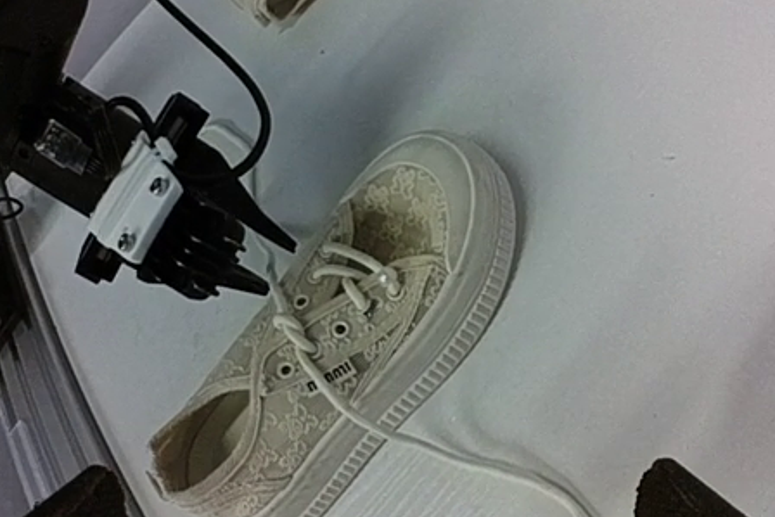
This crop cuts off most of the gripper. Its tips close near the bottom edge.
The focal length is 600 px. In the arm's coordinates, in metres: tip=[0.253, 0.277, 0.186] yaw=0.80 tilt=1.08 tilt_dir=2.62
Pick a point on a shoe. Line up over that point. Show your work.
Shoe: at (391, 294)
Spot straight below the gripper: (563, 510)
Gap right in the image ~ -0.061 m
Gap up in the image ~ 0.103 m
Image right, in the arm's axes = (cos(yaw), sin(yaw)) = (cos(0.80), sin(0.80)) = (0.697, 0.717)
Image up, in the arm's axes = (-sin(yaw), cos(yaw)) = (-0.717, 0.697)
Move = gap right * image right + gap up * image up = -0.061 * (0.697, 0.717) + 0.103 * (-0.717, 0.697) = (-0.116, 0.028) m
Target = tip + move = (0.253, 0.277) + (-0.116, 0.028) = (0.137, 0.305) m
Distance to move = sqrt((-0.116)**2 + 0.028**2) = 0.119 m
Lined up already (within 0.02 m)? 0.119 >= 0.02, so no
